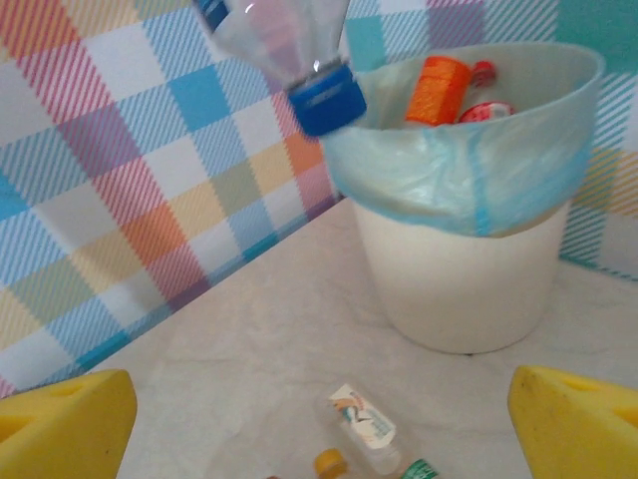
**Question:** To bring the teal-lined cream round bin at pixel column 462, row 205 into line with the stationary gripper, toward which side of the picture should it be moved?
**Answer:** left

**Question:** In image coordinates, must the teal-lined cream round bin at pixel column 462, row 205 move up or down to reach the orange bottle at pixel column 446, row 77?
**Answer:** up

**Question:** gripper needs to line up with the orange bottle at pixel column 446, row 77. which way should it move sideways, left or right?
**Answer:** right

